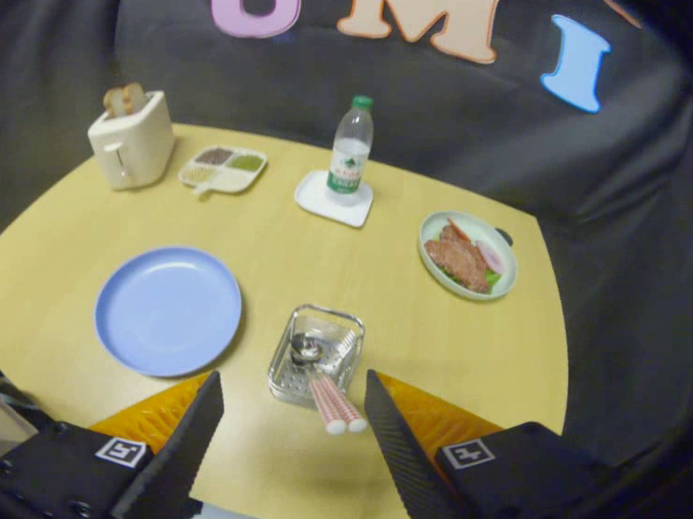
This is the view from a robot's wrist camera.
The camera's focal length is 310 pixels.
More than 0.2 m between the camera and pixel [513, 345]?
yes
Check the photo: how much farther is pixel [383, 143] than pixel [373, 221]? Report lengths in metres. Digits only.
0.141
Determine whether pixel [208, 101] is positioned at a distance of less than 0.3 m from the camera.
no
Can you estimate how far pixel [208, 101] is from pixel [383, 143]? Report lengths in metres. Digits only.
0.504
